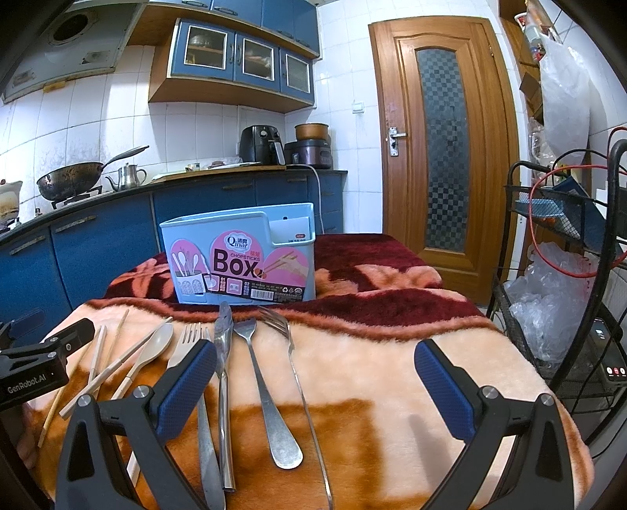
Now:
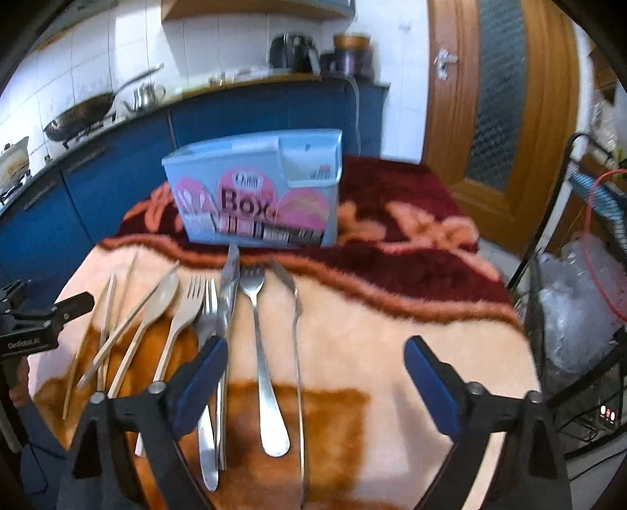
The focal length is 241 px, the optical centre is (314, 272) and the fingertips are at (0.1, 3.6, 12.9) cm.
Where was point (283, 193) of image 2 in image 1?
[269, 253]
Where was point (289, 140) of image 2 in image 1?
[269, 211]
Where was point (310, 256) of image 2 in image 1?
[295, 309]
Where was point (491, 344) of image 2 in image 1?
[472, 345]
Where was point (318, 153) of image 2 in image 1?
[294, 221]
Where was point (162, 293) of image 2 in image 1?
[157, 339]
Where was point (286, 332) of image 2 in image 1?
[282, 364]
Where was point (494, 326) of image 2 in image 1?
[470, 332]
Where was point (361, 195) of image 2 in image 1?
[332, 262]
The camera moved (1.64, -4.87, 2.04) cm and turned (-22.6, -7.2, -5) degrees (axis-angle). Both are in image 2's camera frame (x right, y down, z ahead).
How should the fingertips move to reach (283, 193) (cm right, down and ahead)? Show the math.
Same point in image 1: (269, 253)
Lens distortion: too large to triangulate
Estimated depth ≈ 21.0 cm
Right of the camera ≈ -2.8 cm
Down from the camera ≈ -7.2 cm
From the fingertips = (right, down, depth) - fingertips = (-2.8, -7.2, 21.0) - (0.1, 3.6, 12.9) = (-2.9, -10.8, 8.1) cm
Between the fingers? no
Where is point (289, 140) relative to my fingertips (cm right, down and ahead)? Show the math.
Same point in image 1: (269, 211)
Lens distortion: too large to triangulate
Estimated depth ≈ 22.9 cm
Right of the camera ≈ -2.6 cm
Down from the camera ≈ -14.1 cm
From the fingertips = (right, down, depth) - fingertips = (-2.6, -14.1, 22.9) - (0.1, 3.6, 12.9) = (-2.7, -17.7, 10.0) cm
Between the fingers? no
